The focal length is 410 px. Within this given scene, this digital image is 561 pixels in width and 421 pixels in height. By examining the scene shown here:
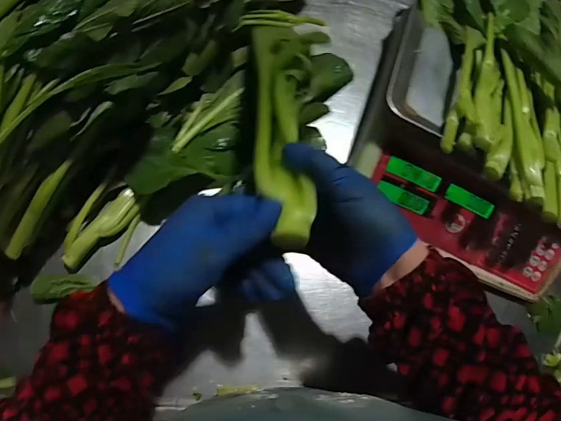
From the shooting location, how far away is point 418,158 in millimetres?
452

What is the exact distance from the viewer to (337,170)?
271mm

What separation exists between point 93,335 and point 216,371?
0.24 m

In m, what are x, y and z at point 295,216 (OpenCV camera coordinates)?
(0.009, 0.004, 0.265)

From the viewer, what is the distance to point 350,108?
0.54 meters

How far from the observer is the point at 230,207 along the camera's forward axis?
27.5 cm

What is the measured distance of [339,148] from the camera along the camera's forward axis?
52.1 cm

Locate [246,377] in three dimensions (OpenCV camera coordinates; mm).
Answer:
(-40, 191, 447)

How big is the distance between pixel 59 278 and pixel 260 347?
251mm

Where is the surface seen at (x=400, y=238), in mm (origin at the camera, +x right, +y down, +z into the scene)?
(80, 17, 270)

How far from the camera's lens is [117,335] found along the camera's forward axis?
9.57 inches

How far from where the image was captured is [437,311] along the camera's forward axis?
0.849 ft

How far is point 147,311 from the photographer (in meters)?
0.25

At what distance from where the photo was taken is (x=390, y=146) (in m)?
0.46
